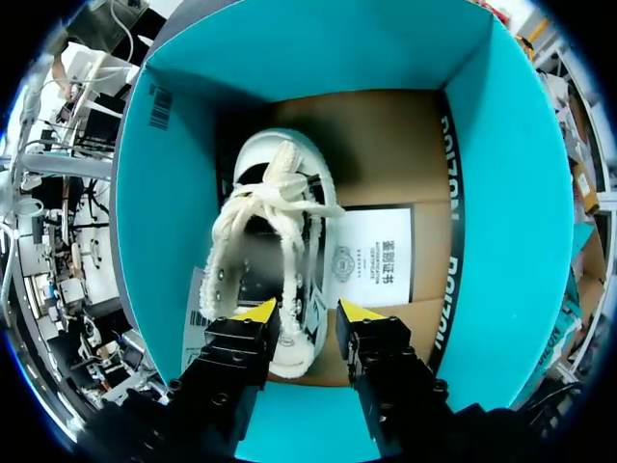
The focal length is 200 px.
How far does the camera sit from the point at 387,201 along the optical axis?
20.3cm

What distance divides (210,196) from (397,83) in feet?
0.81

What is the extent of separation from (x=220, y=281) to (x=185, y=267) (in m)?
0.05

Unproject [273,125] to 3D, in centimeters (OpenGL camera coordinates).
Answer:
(-4.4, 12.4, -22.0)

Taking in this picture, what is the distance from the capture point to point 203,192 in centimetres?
19.5

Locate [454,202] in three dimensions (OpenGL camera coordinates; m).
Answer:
(0.151, 0.029, -0.173)

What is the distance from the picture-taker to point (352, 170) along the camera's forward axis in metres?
0.21

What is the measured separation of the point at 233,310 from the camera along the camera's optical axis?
0.486ft

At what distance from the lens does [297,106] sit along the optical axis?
0.21 m

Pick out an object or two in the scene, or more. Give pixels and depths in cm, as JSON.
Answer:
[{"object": "white printed card", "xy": [371, 256], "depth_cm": 21.2}, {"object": "shoe", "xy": [274, 250], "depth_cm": 15.6}]

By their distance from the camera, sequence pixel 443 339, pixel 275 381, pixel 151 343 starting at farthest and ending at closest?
1. pixel 275 381
2. pixel 443 339
3. pixel 151 343

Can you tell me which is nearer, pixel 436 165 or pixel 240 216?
pixel 240 216

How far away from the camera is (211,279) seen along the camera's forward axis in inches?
5.36

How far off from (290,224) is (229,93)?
0.17m

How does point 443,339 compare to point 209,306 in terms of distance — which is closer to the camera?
point 209,306

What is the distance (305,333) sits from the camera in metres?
0.15

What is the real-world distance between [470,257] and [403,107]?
17.6 centimetres

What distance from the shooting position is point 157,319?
118mm
